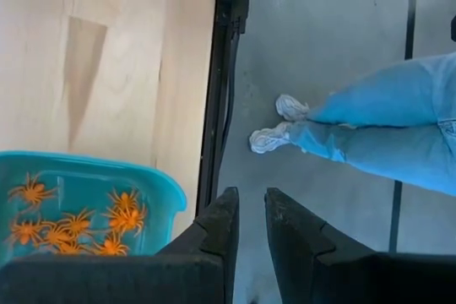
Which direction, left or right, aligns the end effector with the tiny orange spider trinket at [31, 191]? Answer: left
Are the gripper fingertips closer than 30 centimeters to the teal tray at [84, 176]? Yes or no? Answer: yes
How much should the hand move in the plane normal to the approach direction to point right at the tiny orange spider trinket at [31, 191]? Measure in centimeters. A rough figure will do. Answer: left by 18 centimeters, down by 5 centimeters
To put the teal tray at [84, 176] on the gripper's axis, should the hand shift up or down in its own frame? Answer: down
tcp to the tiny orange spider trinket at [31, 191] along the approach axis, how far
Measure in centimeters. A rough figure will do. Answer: ~10 centimeters
